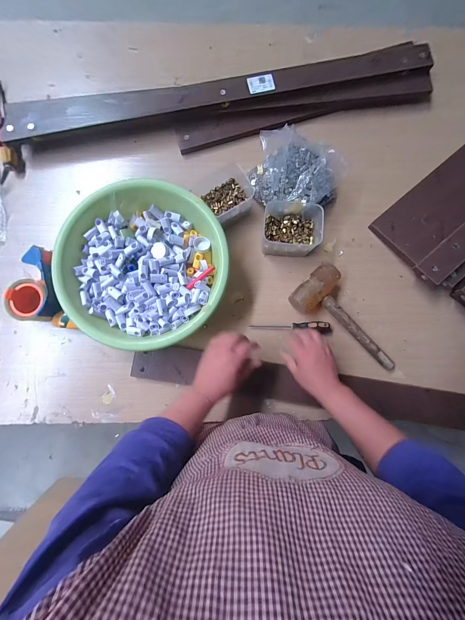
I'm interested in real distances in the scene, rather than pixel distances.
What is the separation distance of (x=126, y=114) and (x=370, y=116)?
0.660 metres

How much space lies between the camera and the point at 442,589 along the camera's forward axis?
160 mm

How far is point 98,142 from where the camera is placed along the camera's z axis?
0.632 metres

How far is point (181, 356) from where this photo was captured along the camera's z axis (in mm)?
565

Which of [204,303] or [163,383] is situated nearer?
[204,303]

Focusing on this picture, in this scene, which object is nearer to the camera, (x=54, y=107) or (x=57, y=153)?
(x=54, y=107)

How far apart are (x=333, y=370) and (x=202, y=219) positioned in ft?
1.341

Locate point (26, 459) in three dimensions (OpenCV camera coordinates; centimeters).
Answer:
(-103.2, 75.1, 124.1)

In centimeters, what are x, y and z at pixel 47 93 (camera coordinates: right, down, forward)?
(-47.8, -55.8, 63.8)

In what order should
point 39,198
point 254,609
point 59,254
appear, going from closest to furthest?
1. point 254,609
2. point 59,254
3. point 39,198

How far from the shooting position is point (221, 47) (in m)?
0.671

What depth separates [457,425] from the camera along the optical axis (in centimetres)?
55.6

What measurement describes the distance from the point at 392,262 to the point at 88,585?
726mm

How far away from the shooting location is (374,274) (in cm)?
60.6

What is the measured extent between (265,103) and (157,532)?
2.703ft

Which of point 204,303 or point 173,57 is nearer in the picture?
point 204,303

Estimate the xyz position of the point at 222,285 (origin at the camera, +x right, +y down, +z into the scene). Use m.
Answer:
(-0.020, -0.049, 0.497)

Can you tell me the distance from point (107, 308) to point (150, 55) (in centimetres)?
71.3

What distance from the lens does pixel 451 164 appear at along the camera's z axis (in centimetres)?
61.4

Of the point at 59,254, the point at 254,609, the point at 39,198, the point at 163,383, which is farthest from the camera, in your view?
the point at 39,198

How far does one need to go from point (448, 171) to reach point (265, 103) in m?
0.480

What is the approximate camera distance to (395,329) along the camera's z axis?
23.23 inches

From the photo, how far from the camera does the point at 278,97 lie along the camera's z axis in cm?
61.5
